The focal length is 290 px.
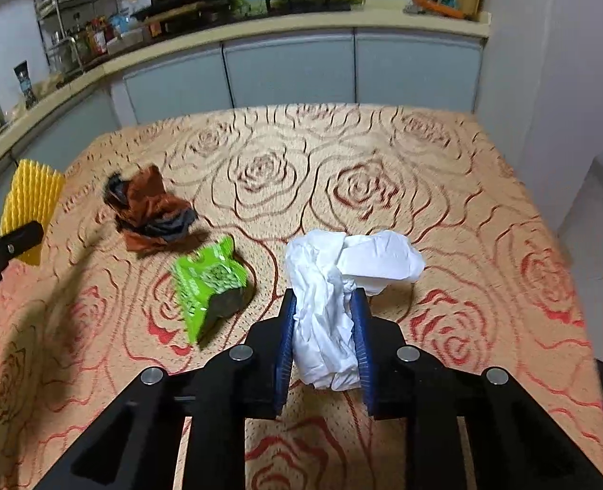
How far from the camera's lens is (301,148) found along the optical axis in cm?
29.3

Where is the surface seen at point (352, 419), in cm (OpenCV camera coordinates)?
(2.3, 8.7, 12.5)

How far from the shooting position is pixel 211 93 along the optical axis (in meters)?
0.753

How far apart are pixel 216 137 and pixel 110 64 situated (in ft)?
2.443

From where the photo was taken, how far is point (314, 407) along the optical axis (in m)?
0.132

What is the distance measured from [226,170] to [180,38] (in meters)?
0.668

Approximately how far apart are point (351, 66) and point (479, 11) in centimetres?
43.3

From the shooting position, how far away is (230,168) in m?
0.283

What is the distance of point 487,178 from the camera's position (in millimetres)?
232

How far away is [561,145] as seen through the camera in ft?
1.606

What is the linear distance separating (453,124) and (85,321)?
43.3cm

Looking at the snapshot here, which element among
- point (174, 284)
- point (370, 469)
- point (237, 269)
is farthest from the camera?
point (174, 284)

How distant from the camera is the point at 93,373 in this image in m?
0.149

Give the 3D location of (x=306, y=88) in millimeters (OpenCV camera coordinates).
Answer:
(8, -432, 733)

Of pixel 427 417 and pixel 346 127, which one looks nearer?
pixel 427 417

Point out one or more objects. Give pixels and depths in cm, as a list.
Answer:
- green snack wrapper [206,281]: 16.1 cm
- crumpled white tissue [337,290]: 10.7 cm

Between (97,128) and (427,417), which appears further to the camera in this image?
(97,128)

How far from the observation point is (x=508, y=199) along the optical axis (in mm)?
210
